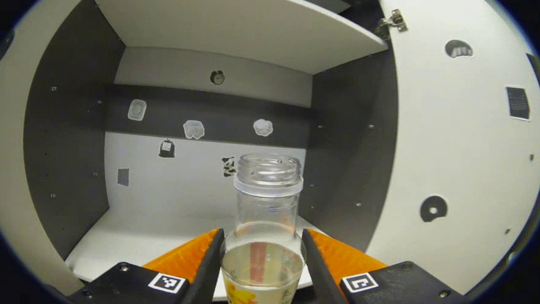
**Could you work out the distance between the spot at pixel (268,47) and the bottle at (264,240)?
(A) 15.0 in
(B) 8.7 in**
(A)

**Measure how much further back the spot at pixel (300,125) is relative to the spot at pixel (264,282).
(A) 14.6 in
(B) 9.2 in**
(A)

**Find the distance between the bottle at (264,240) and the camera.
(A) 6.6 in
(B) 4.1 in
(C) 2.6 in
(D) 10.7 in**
(B)

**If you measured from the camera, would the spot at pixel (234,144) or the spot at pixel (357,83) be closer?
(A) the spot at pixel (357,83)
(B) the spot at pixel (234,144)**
(A)

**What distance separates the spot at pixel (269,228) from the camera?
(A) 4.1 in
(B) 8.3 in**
(A)

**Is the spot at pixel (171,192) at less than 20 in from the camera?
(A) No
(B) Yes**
(B)

